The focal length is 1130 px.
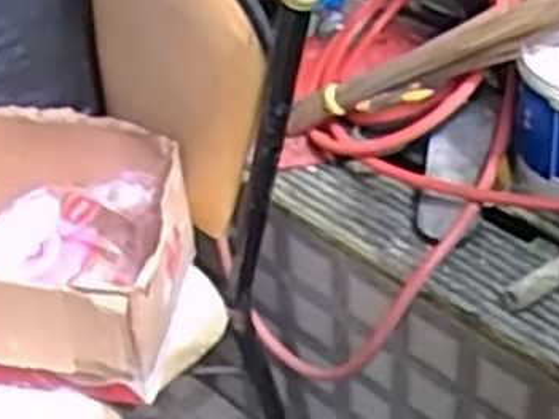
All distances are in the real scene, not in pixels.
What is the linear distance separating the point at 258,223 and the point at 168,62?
0.698ft

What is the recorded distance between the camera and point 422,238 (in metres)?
1.33

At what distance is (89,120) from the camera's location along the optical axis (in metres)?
1.28

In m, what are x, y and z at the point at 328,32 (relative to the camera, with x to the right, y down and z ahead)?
(0.072, -0.257, 1.633)

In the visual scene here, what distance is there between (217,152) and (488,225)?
33.5 cm

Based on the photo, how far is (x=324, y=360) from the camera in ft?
4.96

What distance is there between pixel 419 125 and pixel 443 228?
0.15 metres

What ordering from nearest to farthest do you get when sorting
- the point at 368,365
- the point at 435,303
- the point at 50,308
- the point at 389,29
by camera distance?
the point at 50,308 → the point at 435,303 → the point at 368,365 → the point at 389,29

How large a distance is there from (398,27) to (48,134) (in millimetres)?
588

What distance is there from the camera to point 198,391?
5.992ft

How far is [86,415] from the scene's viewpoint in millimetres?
1252

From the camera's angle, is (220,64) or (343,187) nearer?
(220,64)

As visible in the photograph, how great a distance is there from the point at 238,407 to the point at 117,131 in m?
0.69

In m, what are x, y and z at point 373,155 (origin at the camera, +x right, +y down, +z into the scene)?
(0.116, -0.067, 1.385)

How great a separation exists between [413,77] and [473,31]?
117 millimetres

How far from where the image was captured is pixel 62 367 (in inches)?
46.77

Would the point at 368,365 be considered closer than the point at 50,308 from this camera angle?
No

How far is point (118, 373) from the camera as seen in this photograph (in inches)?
46.19

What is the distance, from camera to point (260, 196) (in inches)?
50.61

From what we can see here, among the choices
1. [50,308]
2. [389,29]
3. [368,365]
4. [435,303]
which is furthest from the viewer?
[389,29]

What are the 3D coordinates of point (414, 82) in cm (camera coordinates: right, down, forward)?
(16.6, -15.6, 137.6)

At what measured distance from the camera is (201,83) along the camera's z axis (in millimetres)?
1238

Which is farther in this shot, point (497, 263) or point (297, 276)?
point (297, 276)
